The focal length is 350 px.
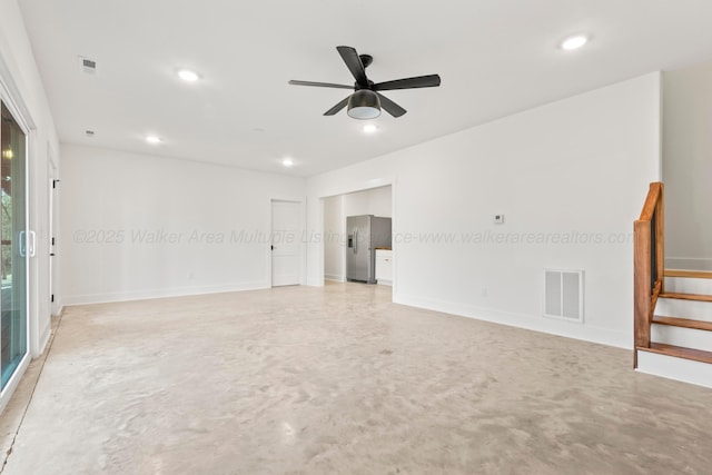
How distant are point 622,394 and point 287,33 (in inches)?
141

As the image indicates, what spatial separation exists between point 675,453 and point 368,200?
27.8ft

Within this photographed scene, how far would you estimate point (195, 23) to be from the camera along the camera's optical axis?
8.34 feet

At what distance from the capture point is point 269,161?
6.90 metres

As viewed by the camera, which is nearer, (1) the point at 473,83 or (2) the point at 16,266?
(2) the point at 16,266

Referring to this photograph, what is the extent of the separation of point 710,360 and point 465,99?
3096 mm

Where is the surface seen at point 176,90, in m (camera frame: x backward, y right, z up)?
(-3.65, -1.88, 1.54)

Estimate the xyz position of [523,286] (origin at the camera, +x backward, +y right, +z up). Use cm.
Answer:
(-428, 206, -60)

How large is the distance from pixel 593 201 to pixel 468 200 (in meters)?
1.53

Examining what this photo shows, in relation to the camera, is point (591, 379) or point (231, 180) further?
point (231, 180)

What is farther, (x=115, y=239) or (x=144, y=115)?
(x=115, y=239)

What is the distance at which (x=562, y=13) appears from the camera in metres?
2.43

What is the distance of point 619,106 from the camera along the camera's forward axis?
3.50 meters

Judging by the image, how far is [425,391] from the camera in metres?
2.49

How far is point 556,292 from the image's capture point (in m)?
3.96

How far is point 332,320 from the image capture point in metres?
4.67

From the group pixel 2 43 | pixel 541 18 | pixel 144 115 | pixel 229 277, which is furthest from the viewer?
pixel 229 277

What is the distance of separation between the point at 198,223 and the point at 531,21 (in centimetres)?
637

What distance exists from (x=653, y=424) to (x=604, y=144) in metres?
2.72

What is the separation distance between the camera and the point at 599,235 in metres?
3.67

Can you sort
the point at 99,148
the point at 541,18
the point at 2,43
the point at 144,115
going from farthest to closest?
the point at 99,148
the point at 144,115
the point at 541,18
the point at 2,43

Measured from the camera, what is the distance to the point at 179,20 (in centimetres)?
251

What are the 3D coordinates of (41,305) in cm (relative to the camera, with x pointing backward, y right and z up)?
(-343, -310, -67)
